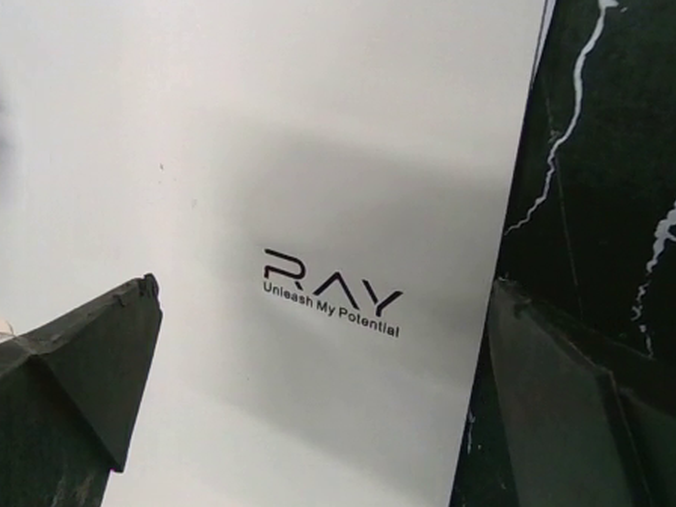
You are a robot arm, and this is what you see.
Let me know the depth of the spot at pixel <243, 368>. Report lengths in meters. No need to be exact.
0.20 m

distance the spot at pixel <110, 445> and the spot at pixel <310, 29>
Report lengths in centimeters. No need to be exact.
10 cm

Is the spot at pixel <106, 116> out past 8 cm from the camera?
Yes

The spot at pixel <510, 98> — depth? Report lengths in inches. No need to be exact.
5 in

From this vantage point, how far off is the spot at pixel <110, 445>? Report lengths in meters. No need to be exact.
0.12 m

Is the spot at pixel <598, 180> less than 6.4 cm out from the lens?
No

